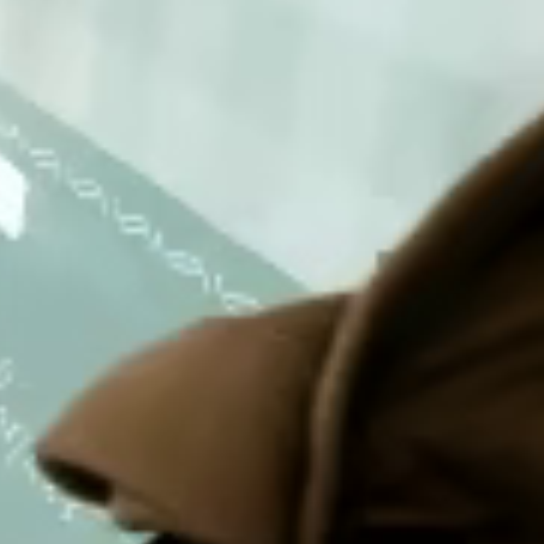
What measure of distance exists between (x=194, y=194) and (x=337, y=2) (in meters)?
0.10

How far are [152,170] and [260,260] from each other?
0.07 m

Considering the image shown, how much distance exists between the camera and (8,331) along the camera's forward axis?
0.60m

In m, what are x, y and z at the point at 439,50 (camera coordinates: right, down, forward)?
(0.044, -0.058, 0.354)

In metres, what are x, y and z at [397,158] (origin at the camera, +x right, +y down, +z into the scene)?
(0.034, -0.031, 0.373)

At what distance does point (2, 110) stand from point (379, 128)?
252 millimetres

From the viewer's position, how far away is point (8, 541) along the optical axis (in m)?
0.62

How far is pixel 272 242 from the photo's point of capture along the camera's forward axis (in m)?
0.43

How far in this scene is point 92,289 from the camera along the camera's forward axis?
52.8cm

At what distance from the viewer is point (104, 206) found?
515 millimetres

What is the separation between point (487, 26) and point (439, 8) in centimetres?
1.9

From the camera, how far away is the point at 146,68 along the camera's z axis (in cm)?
48.0

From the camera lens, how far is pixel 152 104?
47.9 cm

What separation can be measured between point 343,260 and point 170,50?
0.11m

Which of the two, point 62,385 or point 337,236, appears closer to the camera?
point 337,236

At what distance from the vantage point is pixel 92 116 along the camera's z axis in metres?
0.52

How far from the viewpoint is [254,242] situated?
43.4 cm

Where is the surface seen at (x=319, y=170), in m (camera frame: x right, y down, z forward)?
(0.014, -0.030, 0.403)

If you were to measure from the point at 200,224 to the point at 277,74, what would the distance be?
0.222ft

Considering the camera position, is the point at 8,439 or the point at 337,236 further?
the point at 8,439
